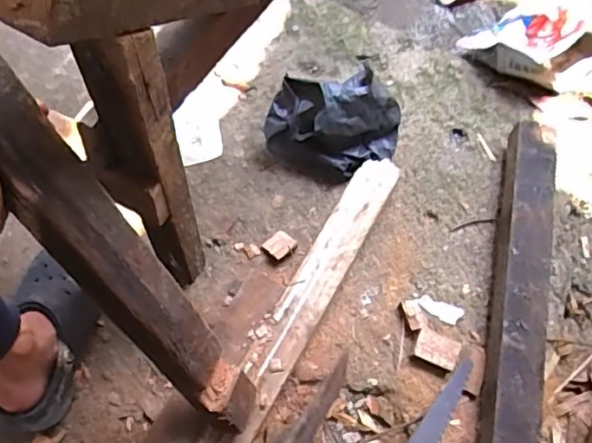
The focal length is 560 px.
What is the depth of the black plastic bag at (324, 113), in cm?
84.0
